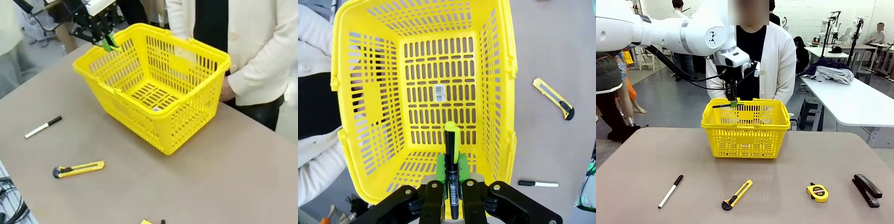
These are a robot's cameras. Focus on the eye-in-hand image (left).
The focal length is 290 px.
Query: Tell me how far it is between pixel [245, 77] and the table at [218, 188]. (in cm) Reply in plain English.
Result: A straight line from pixel [245, 77] to the table at [218, 188] would be 31.4 cm long.
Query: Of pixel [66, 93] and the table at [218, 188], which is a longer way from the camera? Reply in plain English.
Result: Of pixel [66, 93] and the table at [218, 188], the one with the larger depth is pixel [66, 93].
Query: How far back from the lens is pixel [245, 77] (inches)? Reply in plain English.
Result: The estimated depth of pixel [245, 77] from the camera is 29.9 in.
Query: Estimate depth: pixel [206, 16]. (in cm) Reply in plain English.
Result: In this image, the depth of pixel [206, 16] is roughly 79.2 cm.
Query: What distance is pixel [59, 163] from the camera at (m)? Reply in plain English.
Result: Pixel [59, 163] appears at a camera distance of 0.766 m.
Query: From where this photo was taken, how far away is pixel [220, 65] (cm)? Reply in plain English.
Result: The estimated depth of pixel [220, 65] from the camera is 67.5 cm.
